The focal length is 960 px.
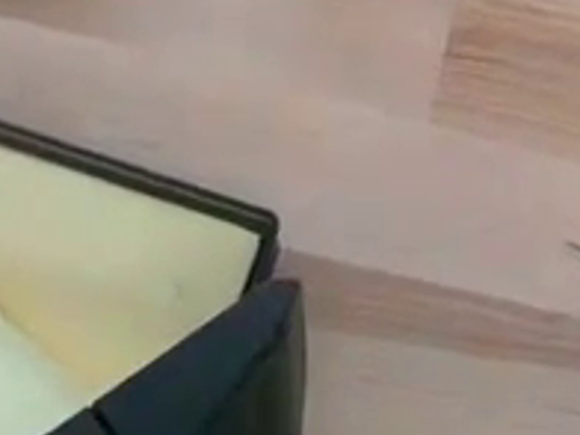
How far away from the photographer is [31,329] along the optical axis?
234 mm

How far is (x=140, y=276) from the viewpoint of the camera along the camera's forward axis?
9.35 inches

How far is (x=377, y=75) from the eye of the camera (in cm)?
27.6

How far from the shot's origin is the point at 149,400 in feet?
0.255

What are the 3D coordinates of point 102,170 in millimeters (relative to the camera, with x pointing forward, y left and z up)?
(235, 43, 12)

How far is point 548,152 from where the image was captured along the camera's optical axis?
27.3cm

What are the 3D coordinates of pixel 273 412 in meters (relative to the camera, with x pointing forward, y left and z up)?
(0.089, 0.001, -0.017)

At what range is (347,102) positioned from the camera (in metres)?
0.275

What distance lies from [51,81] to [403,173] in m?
0.100

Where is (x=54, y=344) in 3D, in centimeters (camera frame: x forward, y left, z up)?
(23.4, 5.3, -2.9)

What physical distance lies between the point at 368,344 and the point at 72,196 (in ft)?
0.282

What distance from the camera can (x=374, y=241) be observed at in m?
0.269

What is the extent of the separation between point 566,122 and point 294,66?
0.265 feet

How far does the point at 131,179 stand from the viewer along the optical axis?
23.4cm

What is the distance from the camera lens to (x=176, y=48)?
0.906ft

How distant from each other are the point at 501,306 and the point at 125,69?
4.85 inches
